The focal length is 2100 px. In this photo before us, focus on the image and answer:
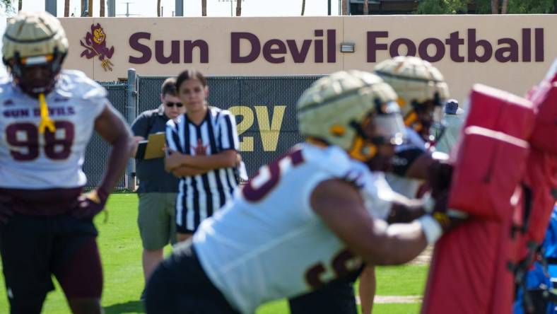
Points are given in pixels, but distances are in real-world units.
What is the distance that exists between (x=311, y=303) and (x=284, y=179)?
2.81 metres

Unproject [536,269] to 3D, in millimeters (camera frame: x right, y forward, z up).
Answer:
(1223, 9930, -530)

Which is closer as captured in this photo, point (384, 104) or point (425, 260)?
point (384, 104)

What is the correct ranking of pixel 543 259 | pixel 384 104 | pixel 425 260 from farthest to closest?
pixel 425 260, pixel 543 259, pixel 384 104

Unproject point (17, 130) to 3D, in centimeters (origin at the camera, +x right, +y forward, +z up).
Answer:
(-123, 987, 12)

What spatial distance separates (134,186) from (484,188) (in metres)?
35.2

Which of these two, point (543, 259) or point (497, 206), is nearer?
point (497, 206)

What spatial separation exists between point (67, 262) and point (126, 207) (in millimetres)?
24297

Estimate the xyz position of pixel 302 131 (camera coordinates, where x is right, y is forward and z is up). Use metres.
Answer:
(0.09, 7.35, 0.09)

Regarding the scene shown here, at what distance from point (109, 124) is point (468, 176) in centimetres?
391

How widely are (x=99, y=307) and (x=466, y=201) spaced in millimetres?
3676

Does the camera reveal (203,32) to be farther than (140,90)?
Yes

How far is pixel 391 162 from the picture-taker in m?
7.23

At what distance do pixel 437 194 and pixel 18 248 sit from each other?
125 inches

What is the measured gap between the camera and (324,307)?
961 centimetres

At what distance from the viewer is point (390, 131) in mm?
6953

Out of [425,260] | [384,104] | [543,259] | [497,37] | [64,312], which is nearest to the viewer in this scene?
[384,104]

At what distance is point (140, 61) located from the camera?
6153cm

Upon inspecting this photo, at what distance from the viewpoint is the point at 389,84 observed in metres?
9.36

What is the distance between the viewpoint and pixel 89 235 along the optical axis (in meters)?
10.2

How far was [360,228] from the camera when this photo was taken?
662 cm

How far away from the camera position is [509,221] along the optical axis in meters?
7.27

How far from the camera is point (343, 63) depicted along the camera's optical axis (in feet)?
199
